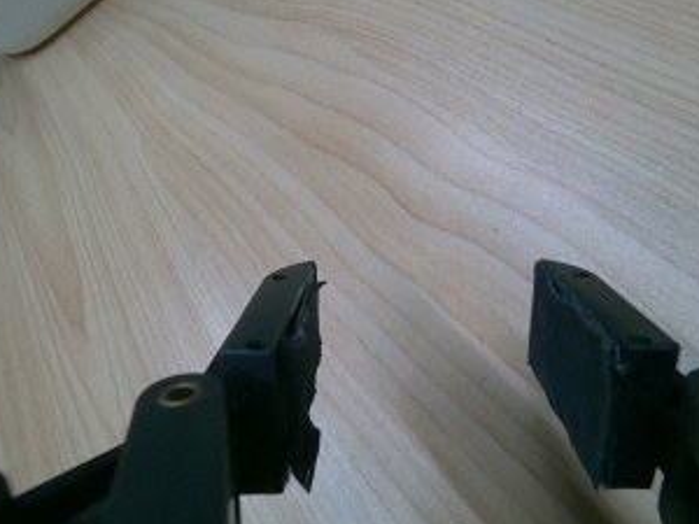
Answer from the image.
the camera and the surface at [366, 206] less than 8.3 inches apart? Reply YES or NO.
YES
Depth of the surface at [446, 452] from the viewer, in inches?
Estimated at 4.5 inches.
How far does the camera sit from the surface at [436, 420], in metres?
About 0.119 metres.
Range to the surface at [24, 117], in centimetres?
I'd say 26.6 centimetres.
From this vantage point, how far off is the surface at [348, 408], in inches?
Approximately 5.1 inches.
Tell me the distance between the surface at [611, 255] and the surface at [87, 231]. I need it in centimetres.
18.5 centimetres or so.
